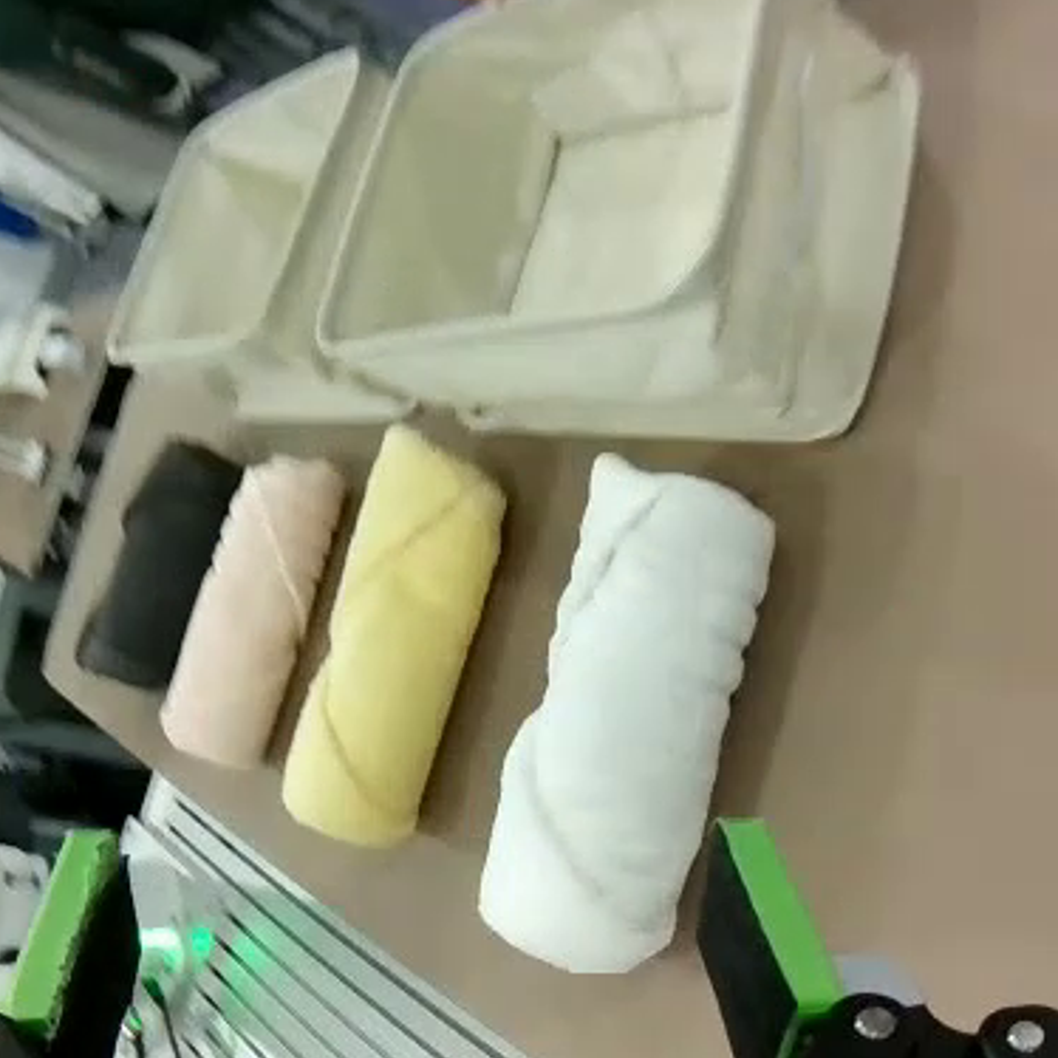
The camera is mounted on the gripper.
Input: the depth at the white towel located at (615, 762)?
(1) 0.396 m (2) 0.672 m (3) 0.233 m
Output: (1)
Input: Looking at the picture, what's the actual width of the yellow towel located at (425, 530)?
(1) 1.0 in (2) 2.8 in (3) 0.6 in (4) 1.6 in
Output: (2)
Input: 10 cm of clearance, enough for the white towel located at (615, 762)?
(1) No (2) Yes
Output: (2)
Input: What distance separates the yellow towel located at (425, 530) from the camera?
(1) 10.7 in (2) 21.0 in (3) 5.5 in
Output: (2)
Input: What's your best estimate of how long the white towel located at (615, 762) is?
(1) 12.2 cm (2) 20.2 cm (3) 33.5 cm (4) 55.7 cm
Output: (2)
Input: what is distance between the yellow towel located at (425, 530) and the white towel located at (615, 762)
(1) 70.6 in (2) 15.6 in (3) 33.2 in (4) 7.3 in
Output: (4)
